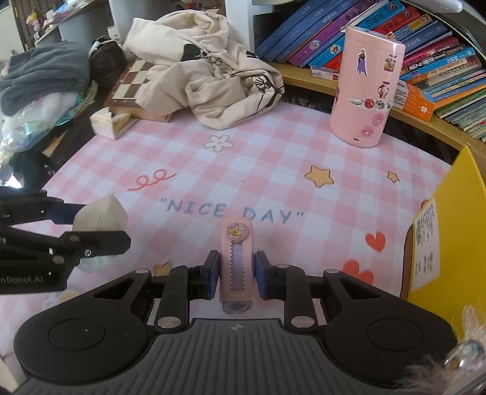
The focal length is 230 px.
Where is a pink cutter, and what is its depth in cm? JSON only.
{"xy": [235, 267], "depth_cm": 13.6}
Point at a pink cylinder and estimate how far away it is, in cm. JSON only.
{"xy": [366, 88], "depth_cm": 22.0}
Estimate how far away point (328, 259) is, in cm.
19.4
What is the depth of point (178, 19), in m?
0.301
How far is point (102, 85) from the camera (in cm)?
38.2
